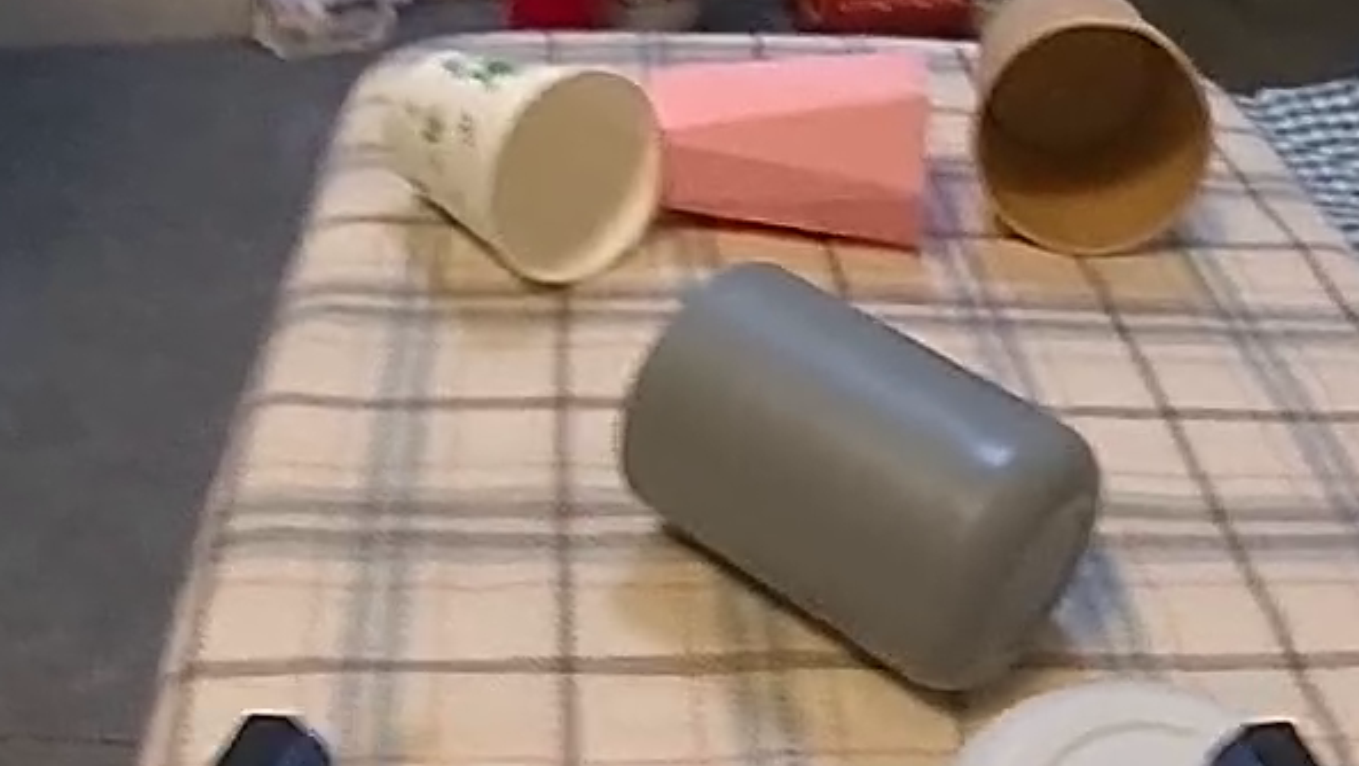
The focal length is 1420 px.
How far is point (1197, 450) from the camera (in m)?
0.417
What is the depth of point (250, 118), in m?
1.672
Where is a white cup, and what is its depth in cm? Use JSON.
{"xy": [544, 161], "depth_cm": 44.5}
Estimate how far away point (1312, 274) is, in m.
0.507
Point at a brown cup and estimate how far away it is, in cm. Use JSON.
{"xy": [1092, 120], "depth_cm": 55.2}
